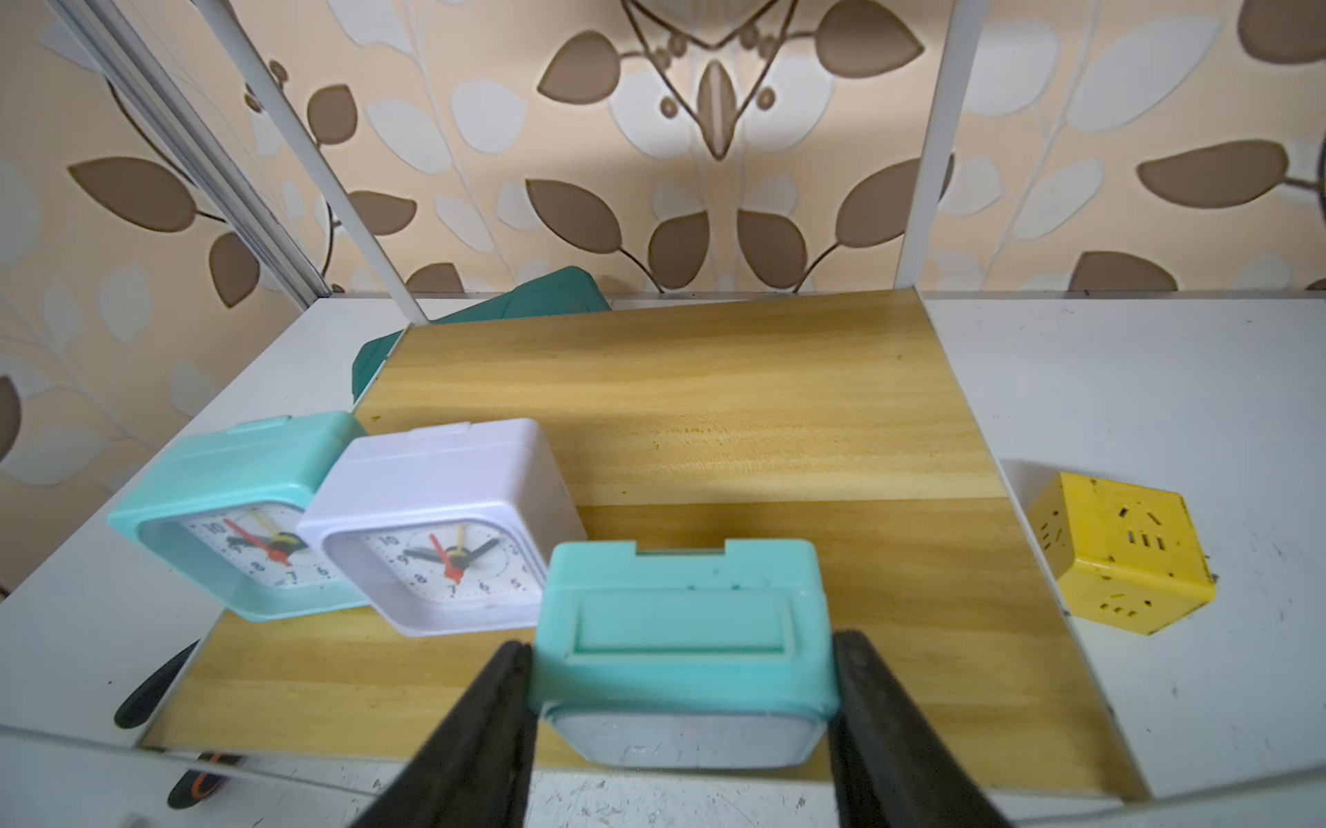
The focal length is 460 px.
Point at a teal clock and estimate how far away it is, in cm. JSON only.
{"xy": [214, 507], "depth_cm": 13.3}
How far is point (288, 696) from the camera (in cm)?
15.4
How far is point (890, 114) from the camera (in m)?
0.405
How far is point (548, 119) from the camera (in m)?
0.455
